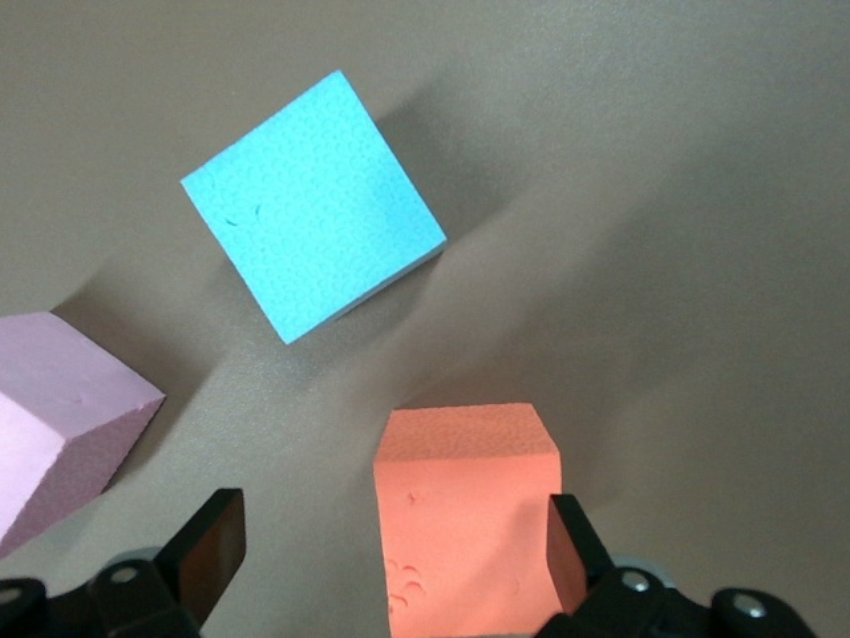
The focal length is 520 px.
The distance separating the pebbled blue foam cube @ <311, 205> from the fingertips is 4.0 in.
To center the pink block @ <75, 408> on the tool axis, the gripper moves 4.5 in left and 1.2 in up.
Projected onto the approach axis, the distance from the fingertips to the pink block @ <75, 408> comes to 0.8 in.
